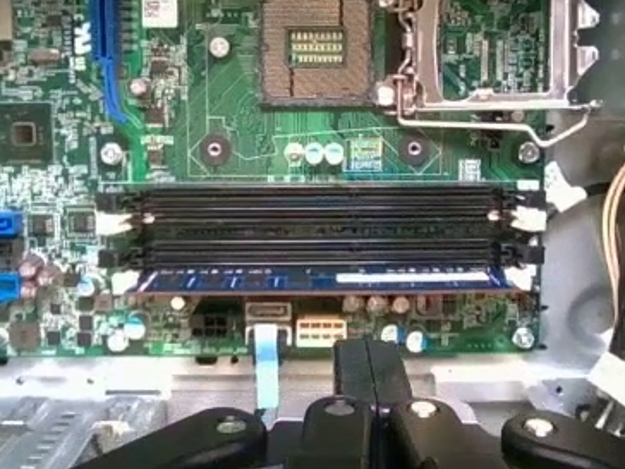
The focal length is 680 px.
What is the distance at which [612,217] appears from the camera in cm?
25.8

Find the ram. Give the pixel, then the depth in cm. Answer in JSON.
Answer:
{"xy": [333, 277], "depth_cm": 24.5}

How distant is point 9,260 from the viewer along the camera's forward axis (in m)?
0.260

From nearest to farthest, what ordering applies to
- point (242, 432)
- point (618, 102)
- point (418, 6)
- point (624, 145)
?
point (242, 432) → point (618, 102) → point (418, 6) → point (624, 145)

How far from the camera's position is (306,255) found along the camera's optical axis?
25.6 centimetres

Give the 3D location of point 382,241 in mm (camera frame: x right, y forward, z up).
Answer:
(26, 255, -2)

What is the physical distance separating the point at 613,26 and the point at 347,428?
0.165 metres

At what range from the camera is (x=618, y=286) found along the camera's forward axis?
26.6 centimetres

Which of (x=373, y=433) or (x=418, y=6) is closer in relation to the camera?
(x=373, y=433)

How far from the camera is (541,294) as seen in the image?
274mm

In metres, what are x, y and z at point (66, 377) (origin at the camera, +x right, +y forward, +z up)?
(-0.101, 0.283, -0.058)

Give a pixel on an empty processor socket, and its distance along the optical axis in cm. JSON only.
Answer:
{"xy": [316, 45], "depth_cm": 24.5}

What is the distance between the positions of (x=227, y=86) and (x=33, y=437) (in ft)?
0.473

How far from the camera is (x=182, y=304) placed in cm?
25.2

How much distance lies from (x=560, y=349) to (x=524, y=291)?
2.09 inches

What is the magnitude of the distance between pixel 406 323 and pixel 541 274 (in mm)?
60

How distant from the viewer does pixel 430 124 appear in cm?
24.6

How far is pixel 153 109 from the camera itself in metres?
0.249

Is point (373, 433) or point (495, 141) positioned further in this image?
point (495, 141)

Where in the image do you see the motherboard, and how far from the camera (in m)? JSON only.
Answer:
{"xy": [215, 48], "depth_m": 0.243}
